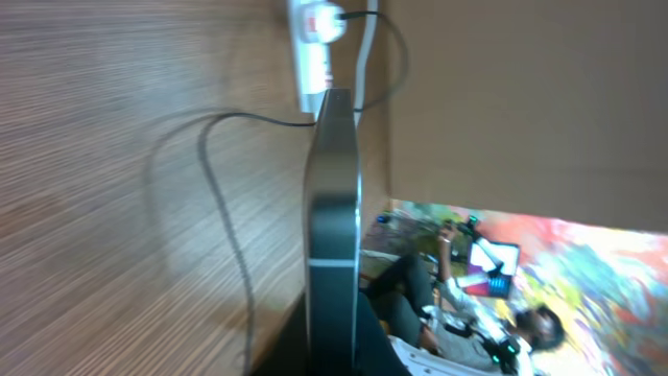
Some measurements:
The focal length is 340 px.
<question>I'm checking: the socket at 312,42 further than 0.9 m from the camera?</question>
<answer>No.</answer>
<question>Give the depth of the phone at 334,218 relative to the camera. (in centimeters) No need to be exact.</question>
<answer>The depth is 6 cm.</answer>
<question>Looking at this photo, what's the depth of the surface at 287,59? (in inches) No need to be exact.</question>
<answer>Close to 18 in.</answer>
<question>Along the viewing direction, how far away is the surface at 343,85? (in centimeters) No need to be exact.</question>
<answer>The camera is 64 cm from the surface at 343,85.</answer>
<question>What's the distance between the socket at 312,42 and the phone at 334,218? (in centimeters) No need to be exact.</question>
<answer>Just about 46 cm.</answer>
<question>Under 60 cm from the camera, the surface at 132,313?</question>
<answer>Yes.</answer>
